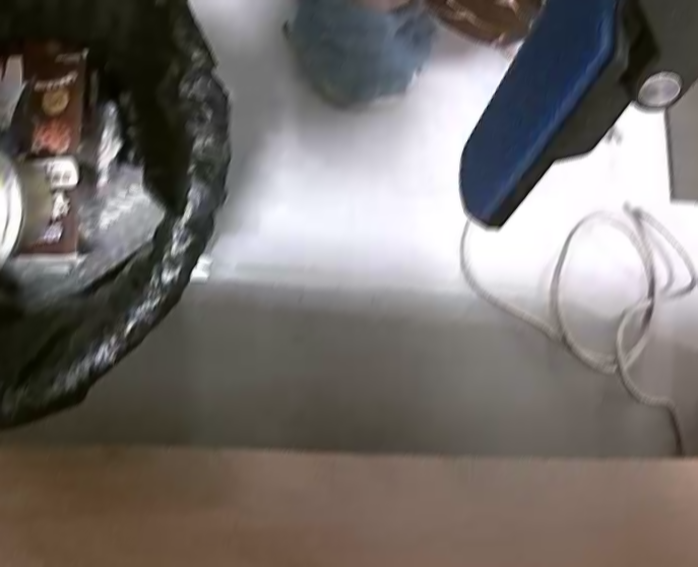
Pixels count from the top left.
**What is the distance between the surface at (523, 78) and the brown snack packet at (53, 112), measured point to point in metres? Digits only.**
0.386

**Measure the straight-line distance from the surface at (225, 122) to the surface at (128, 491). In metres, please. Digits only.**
0.165

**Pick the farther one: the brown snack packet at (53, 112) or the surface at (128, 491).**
brown snack packet at (53, 112)

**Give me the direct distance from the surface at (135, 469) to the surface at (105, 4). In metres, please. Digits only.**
0.248

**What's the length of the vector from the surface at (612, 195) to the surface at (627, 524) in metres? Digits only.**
0.426

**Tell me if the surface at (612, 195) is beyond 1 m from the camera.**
no

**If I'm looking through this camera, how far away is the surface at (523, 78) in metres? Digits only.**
0.095

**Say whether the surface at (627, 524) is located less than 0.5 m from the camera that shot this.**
yes

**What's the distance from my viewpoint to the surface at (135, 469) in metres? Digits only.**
0.251

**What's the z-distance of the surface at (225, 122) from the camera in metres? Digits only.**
0.272

